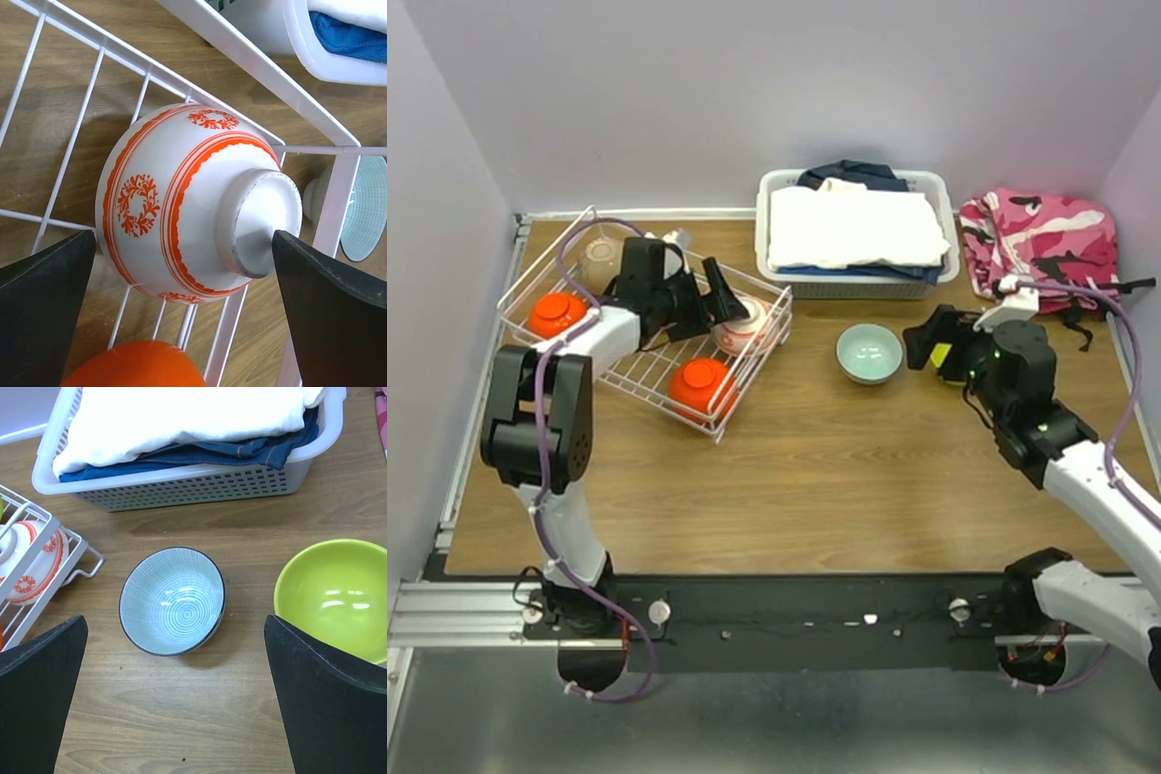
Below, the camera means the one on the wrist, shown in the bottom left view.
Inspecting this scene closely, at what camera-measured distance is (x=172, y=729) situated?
0.32 meters

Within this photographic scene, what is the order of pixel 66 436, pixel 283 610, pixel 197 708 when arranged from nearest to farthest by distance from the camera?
pixel 283 610 < pixel 197 708 < pixel 66 436

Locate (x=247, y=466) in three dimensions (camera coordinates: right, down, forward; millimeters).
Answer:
(50, -107, 299)

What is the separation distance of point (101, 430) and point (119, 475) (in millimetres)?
59

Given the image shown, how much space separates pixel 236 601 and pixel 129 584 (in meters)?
0.12

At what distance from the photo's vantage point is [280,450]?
26.4cm

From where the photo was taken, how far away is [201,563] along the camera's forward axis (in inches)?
12.82

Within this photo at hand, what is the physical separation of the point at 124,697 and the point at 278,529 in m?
0.26

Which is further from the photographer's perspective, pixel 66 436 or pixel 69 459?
pixel 66 436

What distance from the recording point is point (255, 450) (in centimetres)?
27.0

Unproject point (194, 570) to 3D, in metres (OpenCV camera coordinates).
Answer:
(0.001, -0.011, 0.339)

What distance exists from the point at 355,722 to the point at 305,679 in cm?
2.9

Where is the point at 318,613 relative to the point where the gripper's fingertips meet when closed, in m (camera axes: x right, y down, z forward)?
(0.126, 0.010, 0.149)

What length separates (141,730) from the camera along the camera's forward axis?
1.081 feet

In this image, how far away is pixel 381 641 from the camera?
0.26 m

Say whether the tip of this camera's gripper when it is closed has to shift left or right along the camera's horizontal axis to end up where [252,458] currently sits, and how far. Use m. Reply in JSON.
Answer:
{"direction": "right", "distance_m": 0.059}

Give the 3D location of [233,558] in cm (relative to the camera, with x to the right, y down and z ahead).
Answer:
(4.6, -2.6, 37.2)

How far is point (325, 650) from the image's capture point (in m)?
0.10

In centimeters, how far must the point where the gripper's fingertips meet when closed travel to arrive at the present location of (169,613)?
19.8

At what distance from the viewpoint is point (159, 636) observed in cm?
32.7

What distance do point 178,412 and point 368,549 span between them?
216 millimetres

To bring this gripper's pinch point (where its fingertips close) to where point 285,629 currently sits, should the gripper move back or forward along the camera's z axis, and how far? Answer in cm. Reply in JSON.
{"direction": "back", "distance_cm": 2.8}

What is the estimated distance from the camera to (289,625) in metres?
0.13

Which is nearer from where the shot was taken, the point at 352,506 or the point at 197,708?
the point at 197,708

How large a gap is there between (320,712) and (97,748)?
12.64 inches

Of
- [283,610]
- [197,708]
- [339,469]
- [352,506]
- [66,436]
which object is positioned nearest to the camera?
[283,610]

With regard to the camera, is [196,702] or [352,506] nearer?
[196,702]
